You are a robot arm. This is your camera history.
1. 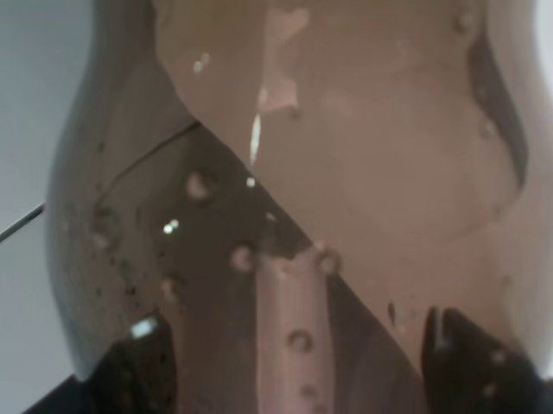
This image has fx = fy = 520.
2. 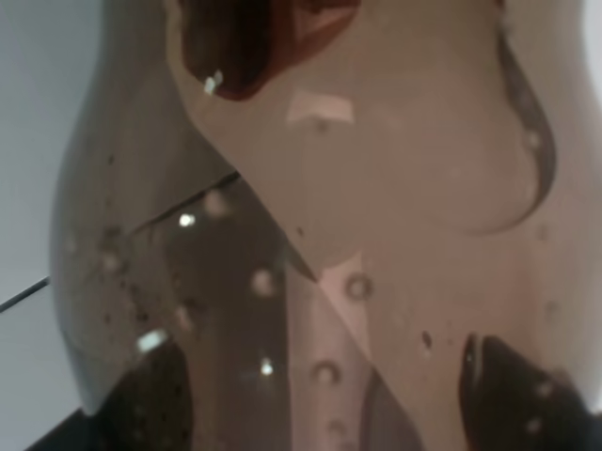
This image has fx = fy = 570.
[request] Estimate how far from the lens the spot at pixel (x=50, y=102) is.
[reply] About 48.5 centimetres
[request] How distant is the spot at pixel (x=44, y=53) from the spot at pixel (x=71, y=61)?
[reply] About 2.1 centimetres
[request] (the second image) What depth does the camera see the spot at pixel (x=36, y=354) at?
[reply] About 44.8 centimetres
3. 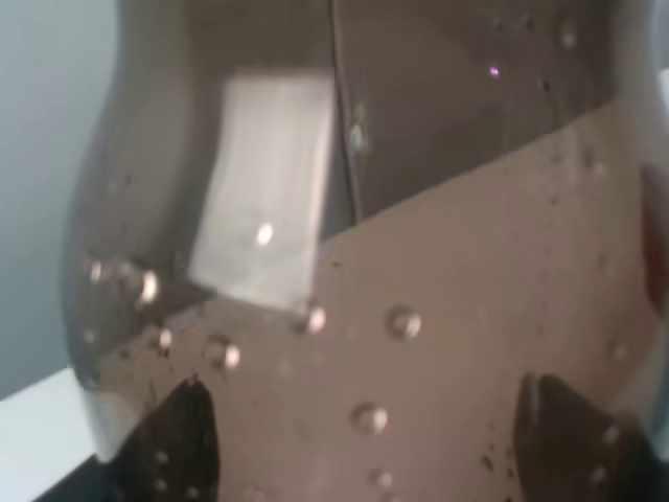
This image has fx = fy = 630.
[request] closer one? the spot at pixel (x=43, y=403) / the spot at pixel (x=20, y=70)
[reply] The spot at pixel (x=43, y=403)
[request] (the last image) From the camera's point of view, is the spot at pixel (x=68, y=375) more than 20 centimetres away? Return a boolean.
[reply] True
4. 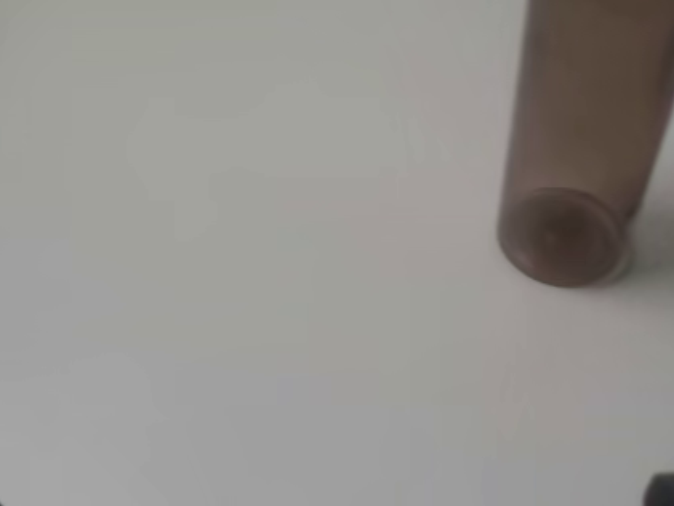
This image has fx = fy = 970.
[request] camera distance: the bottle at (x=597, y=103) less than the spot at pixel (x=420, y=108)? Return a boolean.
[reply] True
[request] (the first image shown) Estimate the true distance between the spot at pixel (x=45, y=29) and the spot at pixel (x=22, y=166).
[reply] About 12.5 centimetres
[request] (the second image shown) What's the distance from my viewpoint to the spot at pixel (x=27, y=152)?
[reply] About 46.9 centimetres
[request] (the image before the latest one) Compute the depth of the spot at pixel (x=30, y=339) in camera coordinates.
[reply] About 37.6 centimetres
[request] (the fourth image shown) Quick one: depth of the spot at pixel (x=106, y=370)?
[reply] About 42.6 centimetres
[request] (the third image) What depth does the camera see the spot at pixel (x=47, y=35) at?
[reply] About 39.9 centimetres
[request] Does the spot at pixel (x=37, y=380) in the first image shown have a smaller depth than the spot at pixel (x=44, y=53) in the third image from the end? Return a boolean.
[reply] True
